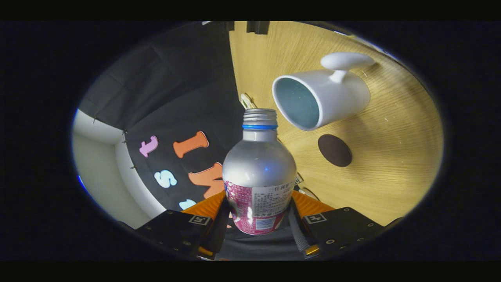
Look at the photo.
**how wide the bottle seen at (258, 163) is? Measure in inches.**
2.3 inches

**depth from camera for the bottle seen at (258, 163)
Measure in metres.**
0.087 metres

